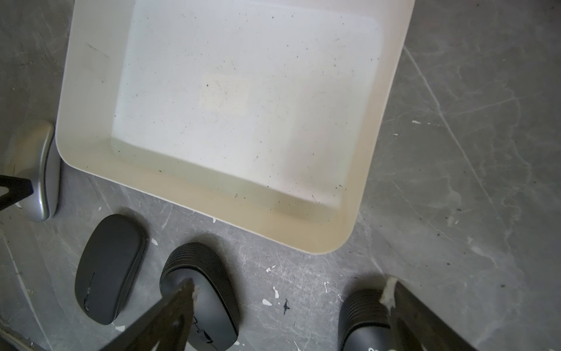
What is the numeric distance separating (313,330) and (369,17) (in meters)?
0.260

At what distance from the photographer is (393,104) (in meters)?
0.163

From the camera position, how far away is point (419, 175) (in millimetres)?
160

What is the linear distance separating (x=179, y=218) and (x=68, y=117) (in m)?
0.138

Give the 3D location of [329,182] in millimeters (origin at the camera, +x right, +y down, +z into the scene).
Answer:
(40, 5, 172)

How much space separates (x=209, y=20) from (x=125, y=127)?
0.457ft

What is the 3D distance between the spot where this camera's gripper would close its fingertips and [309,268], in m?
0.093

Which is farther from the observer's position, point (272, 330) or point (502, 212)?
point (272, 330)

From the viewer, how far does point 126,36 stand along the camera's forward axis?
0.696 feet

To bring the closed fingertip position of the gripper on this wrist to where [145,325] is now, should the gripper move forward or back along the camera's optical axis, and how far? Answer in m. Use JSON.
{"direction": "back", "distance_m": 0.027}

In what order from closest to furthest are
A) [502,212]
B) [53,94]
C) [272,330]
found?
1. [502,212]
2. [272,330]
3. [53,94]

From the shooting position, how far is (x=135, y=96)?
0.697ft

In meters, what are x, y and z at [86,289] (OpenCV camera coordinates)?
(-0.206, 0.111, 0.206)

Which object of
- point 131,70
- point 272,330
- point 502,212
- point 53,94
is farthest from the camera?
point 53,94

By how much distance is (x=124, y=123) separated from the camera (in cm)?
21.7

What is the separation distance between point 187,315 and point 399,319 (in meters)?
0.095

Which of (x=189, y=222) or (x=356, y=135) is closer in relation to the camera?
(x=356, y=135)

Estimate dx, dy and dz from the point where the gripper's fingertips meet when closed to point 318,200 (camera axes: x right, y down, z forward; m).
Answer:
(0.027, -0.031, 0.080)

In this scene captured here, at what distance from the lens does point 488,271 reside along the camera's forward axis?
152mm

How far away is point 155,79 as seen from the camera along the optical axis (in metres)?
0.207

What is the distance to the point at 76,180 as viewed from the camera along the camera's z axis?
235 millimetres

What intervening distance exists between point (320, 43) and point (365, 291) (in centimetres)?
19.9

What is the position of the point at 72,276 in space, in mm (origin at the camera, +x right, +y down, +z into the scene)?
(-258, 114, 240)

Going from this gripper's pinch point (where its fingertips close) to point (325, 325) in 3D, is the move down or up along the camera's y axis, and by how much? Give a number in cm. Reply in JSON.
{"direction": "down", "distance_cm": 7.6}

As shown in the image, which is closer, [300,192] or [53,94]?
[300,192]

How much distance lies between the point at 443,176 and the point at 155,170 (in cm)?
26.9

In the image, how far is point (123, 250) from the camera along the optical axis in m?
0.200
